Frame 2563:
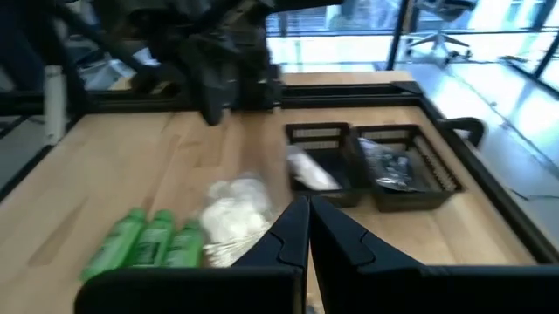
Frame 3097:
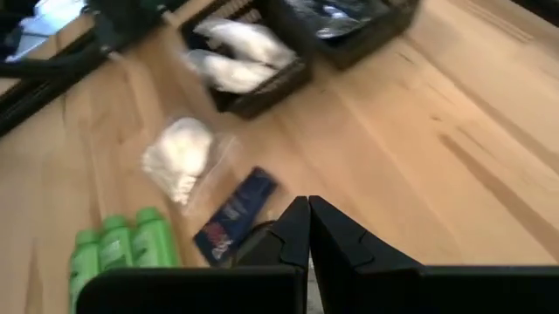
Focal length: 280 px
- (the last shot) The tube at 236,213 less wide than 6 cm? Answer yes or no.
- Yes
